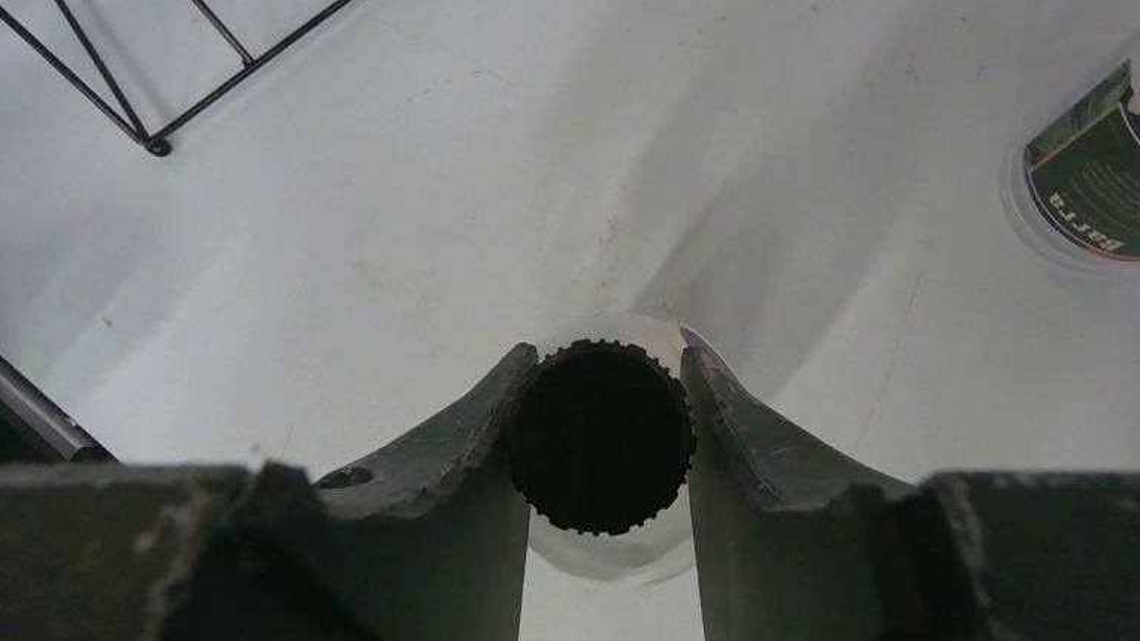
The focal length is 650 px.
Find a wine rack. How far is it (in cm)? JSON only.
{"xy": [156, 145], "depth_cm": 40.4}
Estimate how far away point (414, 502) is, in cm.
6.5
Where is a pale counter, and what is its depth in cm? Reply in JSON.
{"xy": [422, 148], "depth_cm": 39.4}
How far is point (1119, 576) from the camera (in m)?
0.03
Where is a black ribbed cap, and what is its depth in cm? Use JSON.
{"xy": [601, 440], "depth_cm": 9.7}
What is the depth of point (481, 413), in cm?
10.2
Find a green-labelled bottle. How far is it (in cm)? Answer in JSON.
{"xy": [1116, 193], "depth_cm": 27.4}
